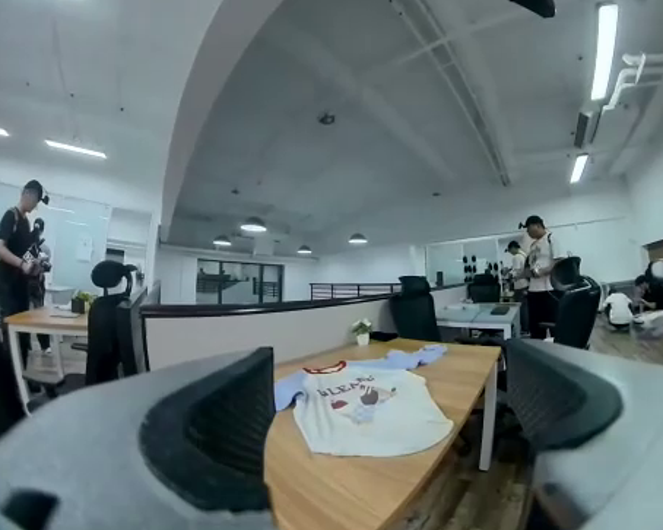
### How far from the camera would you say the point at [565, 193] is? In centimetres, please. Return JSON.
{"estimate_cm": 298}

### Could you tell me how far apart the point at [437, 62] and the point at [589, 181] really are? In centimetres, please. Return JSON.
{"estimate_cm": 468}

### Length of the straight line joining the point at [332, 412] and the point at [565, 193]? In centimetres, please. Return JSON.
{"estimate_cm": 602}

### Roughly how far is the point at [370, 438] from the point at [225, 123] in the actual scene? In centimetres, please. Return JSON.
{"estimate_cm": 414}

### Which sits closer to the camera, the point at [546, 73] or the point at [332, 412], in this frame? Return JSON.
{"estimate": "point at [332, 412]"}

### Can you tell how far the point at [437, 62] is from the camera? In centimetres, please. Return JSON.
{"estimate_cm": 157}

### Find the depth of the point at [370, 438]. In centimetres, please. Return JSON.
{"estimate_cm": 45}

